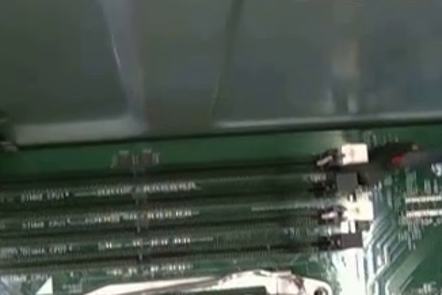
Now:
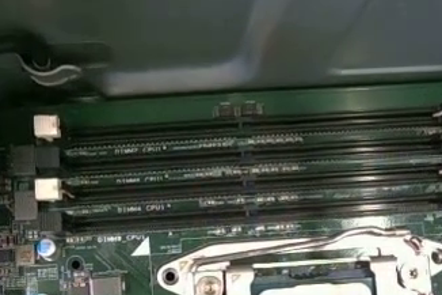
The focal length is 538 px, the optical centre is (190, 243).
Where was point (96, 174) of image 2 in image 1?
[4, 220]
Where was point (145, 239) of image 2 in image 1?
[48, 280]
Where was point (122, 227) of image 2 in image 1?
[27, 268]
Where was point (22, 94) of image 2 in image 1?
out of view
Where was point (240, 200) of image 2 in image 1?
[136, 243]
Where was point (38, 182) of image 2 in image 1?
out of view
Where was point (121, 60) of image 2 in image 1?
[18, 119]
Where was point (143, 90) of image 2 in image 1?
[47, 140]
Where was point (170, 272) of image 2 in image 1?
out of view
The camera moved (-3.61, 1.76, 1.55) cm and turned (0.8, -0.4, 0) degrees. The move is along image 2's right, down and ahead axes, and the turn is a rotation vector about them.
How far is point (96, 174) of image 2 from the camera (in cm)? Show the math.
Same point in image 1: (4, 220)
Lens distortion: small
Corrected for the turn = (4, 220) rotated by (-0.8, 0.4, 0) degrees = (8, 228)
Disparity in x = 8 - 96 = -88 px
Pixels from centre = 8 - 190 = -182 px
Depth = (focal length × move right - pixels from centre × move ahead) / disparity = (538 × (-3.61) - (-182) × 1.55) / (-88) = (-1942.18 - (-282.1)) / (-88) = -1660.08 / (-88) = 18.9 cm
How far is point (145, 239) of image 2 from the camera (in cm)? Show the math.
Same point in image 1: (48, 280)
Lens distortion: small
Corrected for the turn = (48, 280) rotated by (-0.8, 0.4, 0) degrees = (52, 287)
Disparity in x = 52 - 145 = -93 px
Pixels from centre = 52 - 190 = -138 px
Depth = (focal length × move right - pixels from centre × move ahead) / disparity = (538 × (-3.61) - (-138) × 1.55) / (-93) = (-1942.18 - (-213.9)) / (-93) = -1728.28 / (-93) = 18.6 cm
